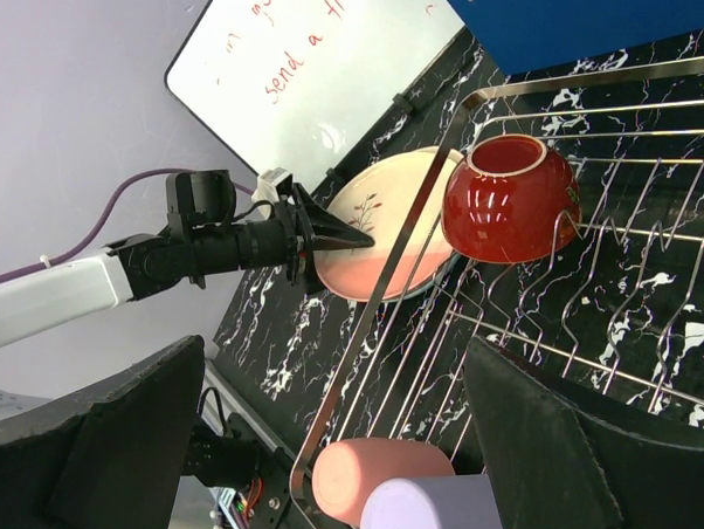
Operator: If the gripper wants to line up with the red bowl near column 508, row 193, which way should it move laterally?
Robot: right
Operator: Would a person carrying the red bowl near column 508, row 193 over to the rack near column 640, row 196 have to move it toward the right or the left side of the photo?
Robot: right
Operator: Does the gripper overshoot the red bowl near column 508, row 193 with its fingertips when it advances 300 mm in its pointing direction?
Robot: yes
